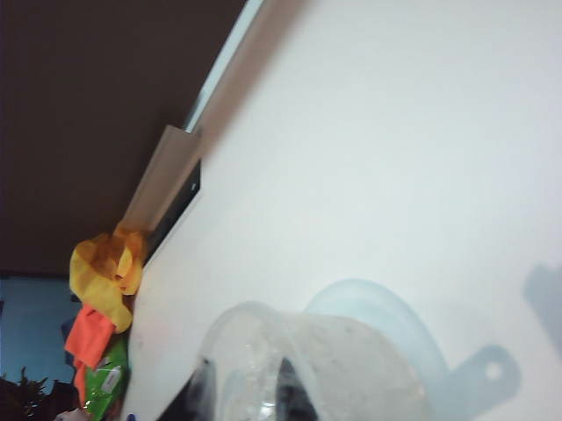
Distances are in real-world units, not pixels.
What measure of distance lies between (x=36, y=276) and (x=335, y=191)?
319.6 centimetres

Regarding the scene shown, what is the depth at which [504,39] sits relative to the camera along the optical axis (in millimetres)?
194

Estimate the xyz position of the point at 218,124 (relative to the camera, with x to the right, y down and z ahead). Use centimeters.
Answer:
(-9.5, -11.8, 55.7)

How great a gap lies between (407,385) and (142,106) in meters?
0.540

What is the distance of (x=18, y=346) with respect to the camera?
2.619m

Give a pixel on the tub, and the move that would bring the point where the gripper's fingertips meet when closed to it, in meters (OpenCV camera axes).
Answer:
(351, 369), offset (0.041, 0.041, 0.100)

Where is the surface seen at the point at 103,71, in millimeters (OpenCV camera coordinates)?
(-243, -184, 535)

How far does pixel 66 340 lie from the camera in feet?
2.809

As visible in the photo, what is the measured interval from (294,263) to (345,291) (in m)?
0.069

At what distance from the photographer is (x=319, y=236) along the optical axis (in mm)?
301

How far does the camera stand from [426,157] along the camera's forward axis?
22.3 cm

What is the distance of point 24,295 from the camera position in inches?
109.98

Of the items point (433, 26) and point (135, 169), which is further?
point (135, 169)

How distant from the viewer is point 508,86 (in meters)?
0.188

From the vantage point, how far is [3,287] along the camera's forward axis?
9.192 ft

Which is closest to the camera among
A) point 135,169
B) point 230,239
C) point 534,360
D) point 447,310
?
point 534,360

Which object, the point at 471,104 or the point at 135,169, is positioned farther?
the point at 135,169

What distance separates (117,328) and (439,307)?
771 millimetres
